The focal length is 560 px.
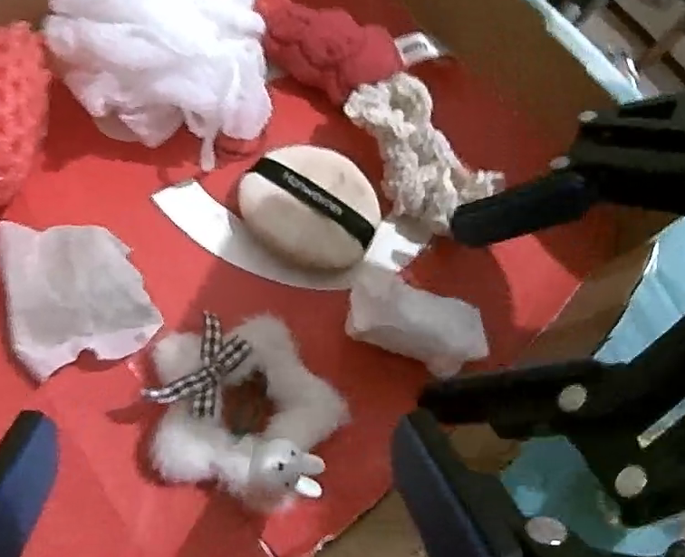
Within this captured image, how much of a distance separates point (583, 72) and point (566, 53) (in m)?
0.011

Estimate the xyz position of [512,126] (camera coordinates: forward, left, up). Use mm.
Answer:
(260, -86, 73)

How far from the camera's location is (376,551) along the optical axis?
0.139 metres

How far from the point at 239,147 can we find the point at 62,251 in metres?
0.088

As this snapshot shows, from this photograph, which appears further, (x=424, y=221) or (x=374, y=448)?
(x=424, y=221)

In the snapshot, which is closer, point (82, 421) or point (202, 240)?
point (82, 421)

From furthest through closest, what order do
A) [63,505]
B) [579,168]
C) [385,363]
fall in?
1. [385,363]
2. [579,168]
3. [63,505]

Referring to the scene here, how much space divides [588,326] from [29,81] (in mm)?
220

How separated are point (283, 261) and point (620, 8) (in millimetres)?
2696

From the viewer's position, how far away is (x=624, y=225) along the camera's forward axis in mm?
241

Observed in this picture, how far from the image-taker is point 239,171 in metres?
0.218

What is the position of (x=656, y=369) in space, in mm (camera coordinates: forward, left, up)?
(120, -78, -22)

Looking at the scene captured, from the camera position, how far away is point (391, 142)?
0.729ft

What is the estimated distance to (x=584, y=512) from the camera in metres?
0.202

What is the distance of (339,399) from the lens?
0.176 meters

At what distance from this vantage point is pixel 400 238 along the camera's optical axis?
8.96 inches

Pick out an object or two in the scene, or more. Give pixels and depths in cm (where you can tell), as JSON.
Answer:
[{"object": "cream scrunchie", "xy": [413, 154], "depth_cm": 22.8}, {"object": "round beige powder puff", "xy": [302, 215], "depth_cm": 20.2}, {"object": "white mesh pouf", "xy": [159, 45]}, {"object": "checked bow", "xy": [204, 379], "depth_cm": 15.6}, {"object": "red knit cloth", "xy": [332, 45], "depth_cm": 23.8}]

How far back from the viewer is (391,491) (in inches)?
6.54
